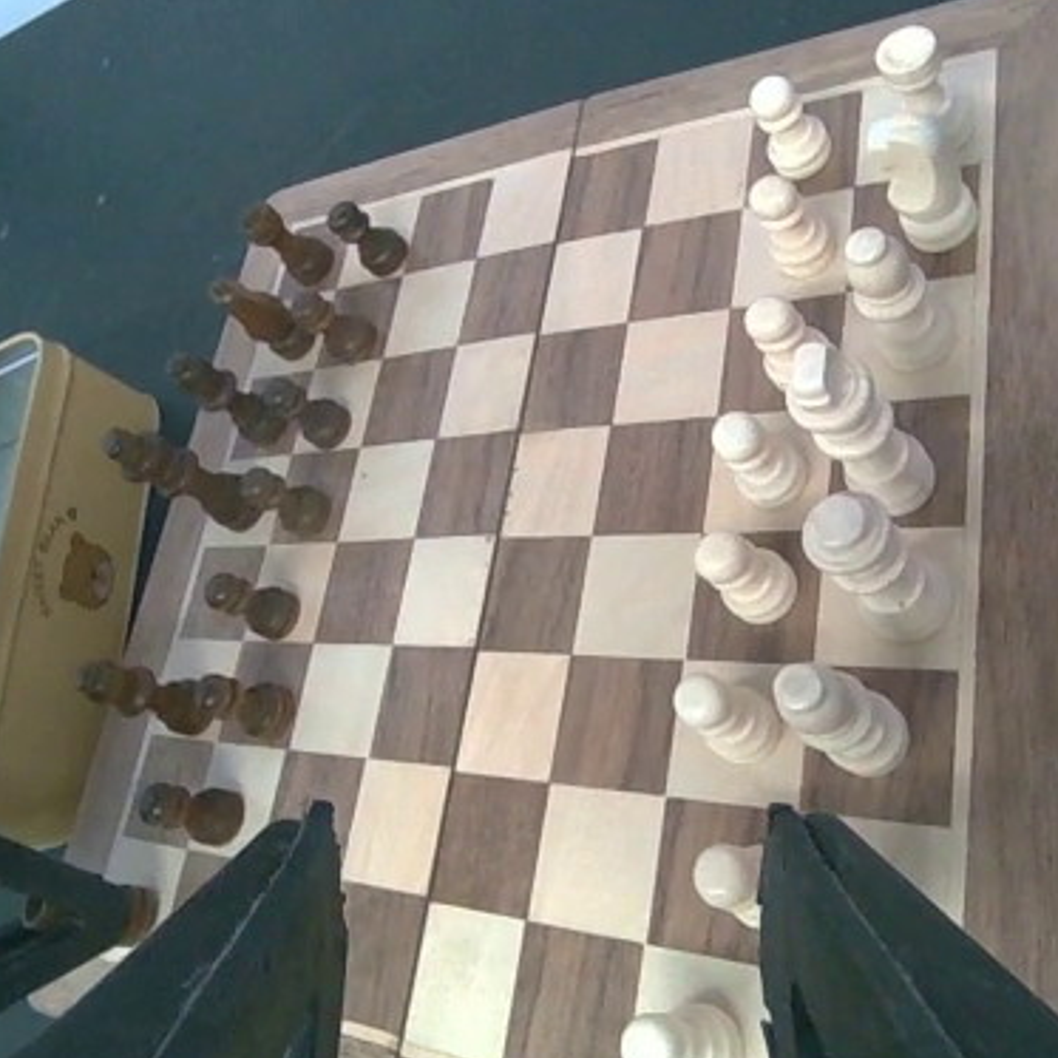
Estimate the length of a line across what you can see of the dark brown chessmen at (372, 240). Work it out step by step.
Real size ≈ 2.8 cm
Opposite edges: (336, 204), (399, 267)
Size in the image = √((399 - 336)² + (267 - 204)²) = 89 px
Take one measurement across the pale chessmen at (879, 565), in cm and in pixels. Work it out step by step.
Real size ≈ 1.4 cm
Opposite edges: (851, 593), (904, 541)
Size in the image = √((904 - 851)² + (593 - 541)²) = 74 px
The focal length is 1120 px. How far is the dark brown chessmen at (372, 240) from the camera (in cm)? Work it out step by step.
Distance = focal length · real size / size in the image = 1120 · 2.8 / 89 = 35.2 cm
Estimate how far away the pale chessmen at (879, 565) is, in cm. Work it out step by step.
Distance = focal length · real size / size in the image = 1120 · 1.4 / 74 = 21.2 cm
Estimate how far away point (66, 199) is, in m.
0.576
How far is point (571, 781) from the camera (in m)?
0.255
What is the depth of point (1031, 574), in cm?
21.9
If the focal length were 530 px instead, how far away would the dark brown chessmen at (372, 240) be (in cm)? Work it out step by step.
Distance = focal length · real size / size in the image = 530 · 2.8 / 89 = 16.7 cm
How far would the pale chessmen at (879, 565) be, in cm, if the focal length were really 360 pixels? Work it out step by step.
Distance = focal length · real size / size in the image = 360 · 1.4 / 74 = 6.8 cm
